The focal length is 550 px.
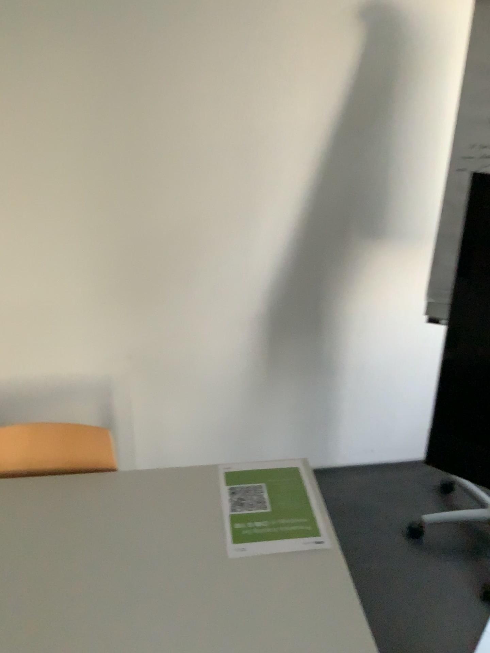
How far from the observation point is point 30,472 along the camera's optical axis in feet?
4.49

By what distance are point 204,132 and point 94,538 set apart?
4.44ft

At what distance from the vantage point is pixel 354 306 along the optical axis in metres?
2.25

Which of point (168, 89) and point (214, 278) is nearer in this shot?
point (168, 89)

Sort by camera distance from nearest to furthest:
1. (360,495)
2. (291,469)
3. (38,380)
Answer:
(291,469) < (38,380) < (360,495)

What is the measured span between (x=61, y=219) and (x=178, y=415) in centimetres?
92

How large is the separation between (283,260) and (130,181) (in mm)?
641

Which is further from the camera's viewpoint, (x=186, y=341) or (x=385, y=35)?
(x=186, y=341)

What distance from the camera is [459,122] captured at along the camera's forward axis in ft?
5.71

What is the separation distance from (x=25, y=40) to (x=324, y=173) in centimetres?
108

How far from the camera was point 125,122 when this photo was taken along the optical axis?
6.04 ft

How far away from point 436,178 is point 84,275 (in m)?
1.38

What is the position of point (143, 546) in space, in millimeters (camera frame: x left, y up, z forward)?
(203, -455, 1099)

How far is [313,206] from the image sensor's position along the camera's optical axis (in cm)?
206

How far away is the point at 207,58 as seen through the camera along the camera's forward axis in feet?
5.95

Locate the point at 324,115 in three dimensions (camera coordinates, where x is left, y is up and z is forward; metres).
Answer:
(-0.28, 0.73, 1.94)

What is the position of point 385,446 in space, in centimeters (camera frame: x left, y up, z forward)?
(-66, -59, 255)

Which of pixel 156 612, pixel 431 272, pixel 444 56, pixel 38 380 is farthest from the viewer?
pixel 38 380

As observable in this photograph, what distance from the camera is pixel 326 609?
96 cm

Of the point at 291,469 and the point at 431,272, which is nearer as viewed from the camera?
the point at 291,469

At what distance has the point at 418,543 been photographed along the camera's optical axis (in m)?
2.08

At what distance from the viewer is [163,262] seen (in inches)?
80.5

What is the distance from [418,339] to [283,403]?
2.12 feet
